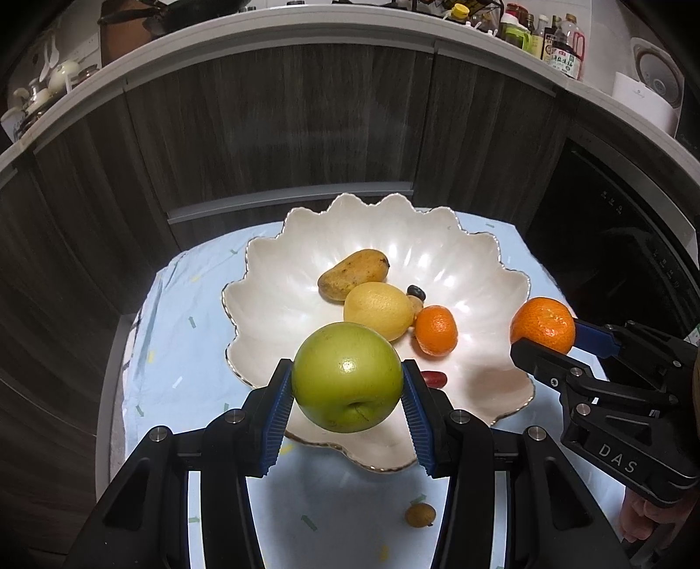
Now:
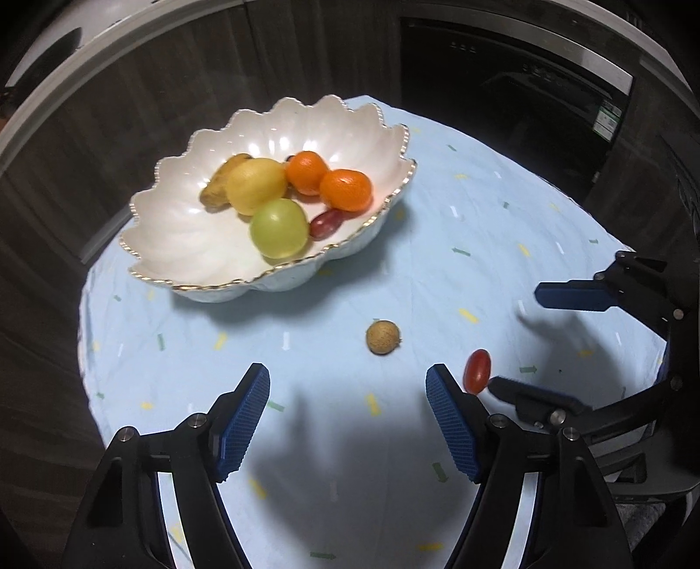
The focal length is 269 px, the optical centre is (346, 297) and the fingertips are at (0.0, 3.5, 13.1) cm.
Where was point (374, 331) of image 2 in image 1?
[417, 512]
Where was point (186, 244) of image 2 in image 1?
[288, 326]
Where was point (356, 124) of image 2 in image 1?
[500, 285]
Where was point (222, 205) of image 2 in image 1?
[338, 300]
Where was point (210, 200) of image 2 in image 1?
[329, 291]
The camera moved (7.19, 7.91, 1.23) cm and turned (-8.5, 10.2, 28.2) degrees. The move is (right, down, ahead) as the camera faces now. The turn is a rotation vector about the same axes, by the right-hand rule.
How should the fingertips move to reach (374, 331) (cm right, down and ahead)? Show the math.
Same point in image 1: (417, 512)
Lens distortion: too large to triangulate
Depth ≈ 17.2 cm
Right of the camera = (x − centre x) × depth ÷ focal length = (374 − 346) × 17.2 ÷ 269 = 1.8 cm
Down from the camera = (y − centre y) × depth ÷ focal length = (331 − 297) × 17.2 ÷ 269 = 2.2 cm
Offset = (right, down, depth) − fingertips = (1.8, 2.2, 17.2) − (0.0, 3.5, 13.1) = (1.8, -1.3, 4.1) cm
Between the fingers? no
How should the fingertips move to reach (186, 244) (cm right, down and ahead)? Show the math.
Same point in image 1: (288, 326)
Lens distortion: too large to triangulate
Depth ≈ 23.3 cm
Right of the camera ≈ -16.2 cm
Down from the camera ≈ -5.3 cm
Offset = (right, down, depth) − fingertips = (-16.2, -5.3, 23.3) − (0.0, 3.5, 13.1) = (-16.2, -8.8, 10.2) cm
Between the fingers? no
